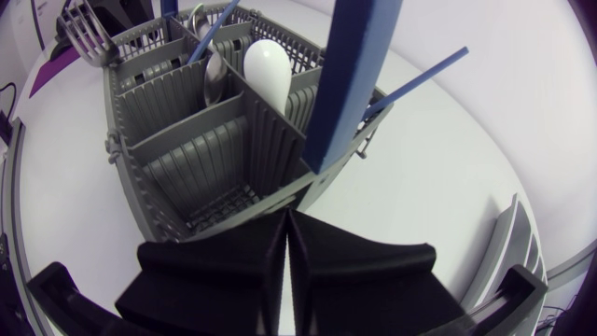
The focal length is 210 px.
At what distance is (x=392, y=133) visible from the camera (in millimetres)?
288

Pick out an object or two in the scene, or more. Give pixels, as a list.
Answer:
- pale spoon (266, 64)

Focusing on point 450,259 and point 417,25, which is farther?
point 417,25

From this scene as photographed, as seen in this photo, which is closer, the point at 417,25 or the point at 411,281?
the point at 411,281

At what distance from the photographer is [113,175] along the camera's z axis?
0.176m

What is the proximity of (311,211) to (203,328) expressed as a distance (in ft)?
0.571

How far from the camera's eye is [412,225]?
8.16 inches

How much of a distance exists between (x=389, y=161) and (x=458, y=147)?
202 mm

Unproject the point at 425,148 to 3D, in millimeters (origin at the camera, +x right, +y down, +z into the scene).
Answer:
(214, -13, 285)

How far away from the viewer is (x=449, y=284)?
0.167 meters

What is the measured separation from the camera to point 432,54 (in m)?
0.428

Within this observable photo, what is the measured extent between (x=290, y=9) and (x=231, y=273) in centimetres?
69.4

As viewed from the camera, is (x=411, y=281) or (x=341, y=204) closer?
(x=411, y=281)

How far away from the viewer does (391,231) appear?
20.0cm

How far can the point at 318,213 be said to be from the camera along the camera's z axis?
0.655 feet

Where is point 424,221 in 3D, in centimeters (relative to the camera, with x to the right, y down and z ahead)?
(16.4, 7.8, 21.2)

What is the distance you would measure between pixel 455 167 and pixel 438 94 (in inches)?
9.16

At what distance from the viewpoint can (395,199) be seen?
0.735ft
